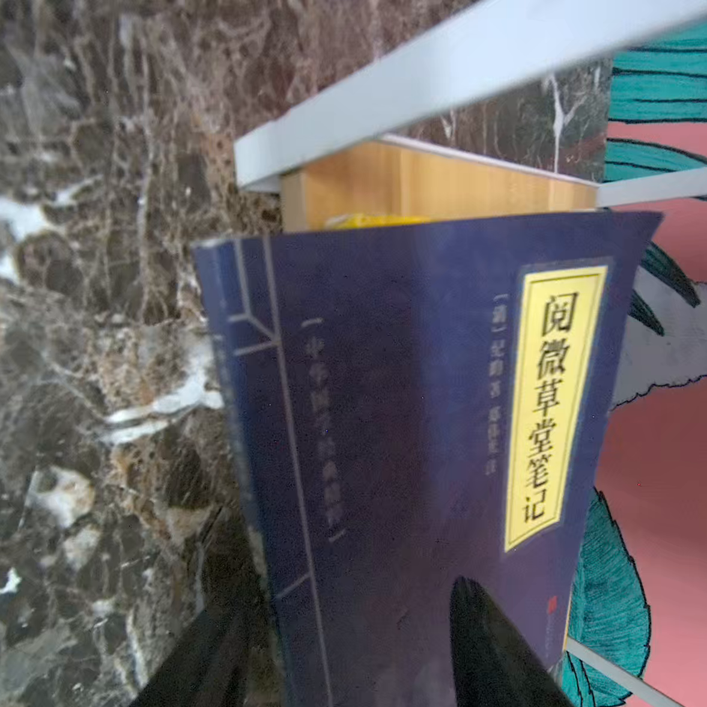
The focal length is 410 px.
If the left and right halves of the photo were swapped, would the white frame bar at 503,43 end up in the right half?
No.

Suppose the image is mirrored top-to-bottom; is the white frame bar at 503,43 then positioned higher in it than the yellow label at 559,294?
No.

